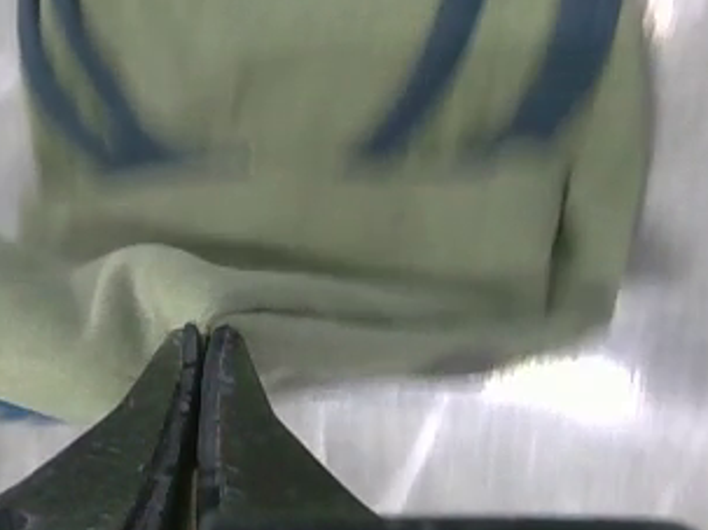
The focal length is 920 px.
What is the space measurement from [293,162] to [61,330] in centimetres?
12.0

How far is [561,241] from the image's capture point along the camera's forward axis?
291 millimetres

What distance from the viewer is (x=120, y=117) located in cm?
37.1

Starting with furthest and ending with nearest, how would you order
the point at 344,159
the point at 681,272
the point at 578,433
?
1. the point at 344,159
2. the point at 578,433
3. the point at 681,272

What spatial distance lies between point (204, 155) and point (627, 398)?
174 mm

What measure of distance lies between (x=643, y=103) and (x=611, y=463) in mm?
111

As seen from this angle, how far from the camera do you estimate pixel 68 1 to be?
0.38 meters

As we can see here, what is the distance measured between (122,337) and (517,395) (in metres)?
0.14

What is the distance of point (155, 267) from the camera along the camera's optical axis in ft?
0.74

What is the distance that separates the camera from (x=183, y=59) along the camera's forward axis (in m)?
0.35

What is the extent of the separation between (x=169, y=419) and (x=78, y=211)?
0.979 feet

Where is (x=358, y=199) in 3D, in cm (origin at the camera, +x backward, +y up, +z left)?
(-31.8, 2.3, -0.1)

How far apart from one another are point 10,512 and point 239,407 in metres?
0.04

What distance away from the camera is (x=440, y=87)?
0.30m

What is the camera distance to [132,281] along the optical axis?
22.9cm

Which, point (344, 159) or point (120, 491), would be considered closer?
point (120, 491)

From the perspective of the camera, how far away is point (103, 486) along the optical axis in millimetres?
82

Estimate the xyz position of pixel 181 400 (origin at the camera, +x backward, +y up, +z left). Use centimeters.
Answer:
(-10.8, -1.6, 2.1)

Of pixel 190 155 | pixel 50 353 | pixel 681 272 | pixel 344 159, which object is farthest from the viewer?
pixel 190 155

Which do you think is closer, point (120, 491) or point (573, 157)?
point (120, 491)

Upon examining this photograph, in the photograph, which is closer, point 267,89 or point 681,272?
point 681,272

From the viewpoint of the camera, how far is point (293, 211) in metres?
0.33

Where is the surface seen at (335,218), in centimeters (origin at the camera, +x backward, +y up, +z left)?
(-32.2, 1.6, 0.7)
